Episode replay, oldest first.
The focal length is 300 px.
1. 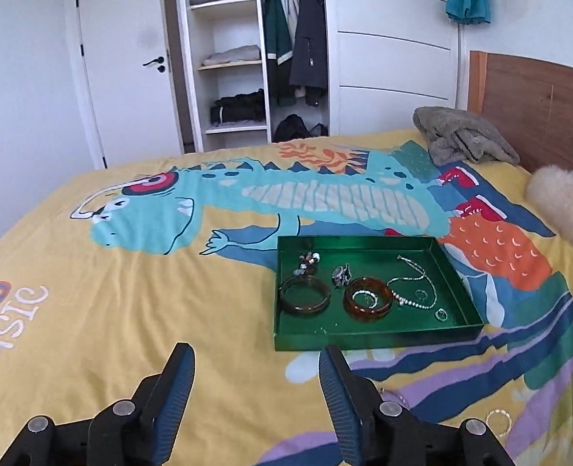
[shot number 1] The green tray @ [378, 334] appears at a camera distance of 13.7 inches.
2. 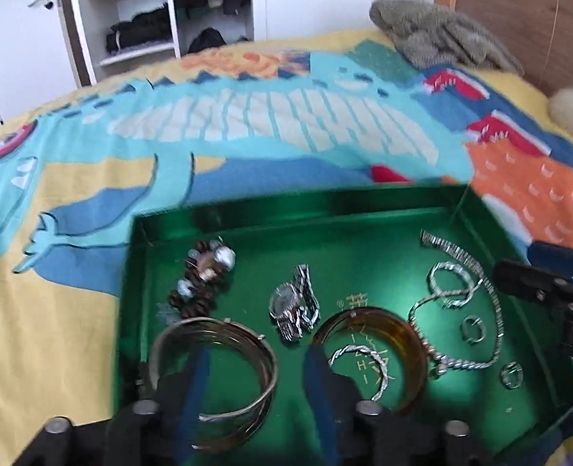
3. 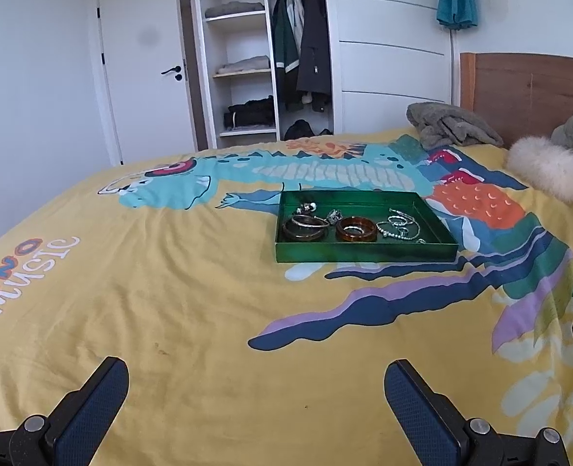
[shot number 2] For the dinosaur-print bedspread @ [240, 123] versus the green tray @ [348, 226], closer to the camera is the green tray.
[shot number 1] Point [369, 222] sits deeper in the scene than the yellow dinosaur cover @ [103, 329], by 8.5 inches.
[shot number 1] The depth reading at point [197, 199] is 29.4 inches.
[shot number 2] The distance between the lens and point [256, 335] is 6.4 inches.
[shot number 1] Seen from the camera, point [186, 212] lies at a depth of 27.0 inches.
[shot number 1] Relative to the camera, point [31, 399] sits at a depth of 10.0 inches.
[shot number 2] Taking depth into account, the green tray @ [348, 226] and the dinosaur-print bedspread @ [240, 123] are 7.8 inches apart.
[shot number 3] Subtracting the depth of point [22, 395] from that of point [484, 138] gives 24.6 inches.
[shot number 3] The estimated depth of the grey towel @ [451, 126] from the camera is 33.8 inches.
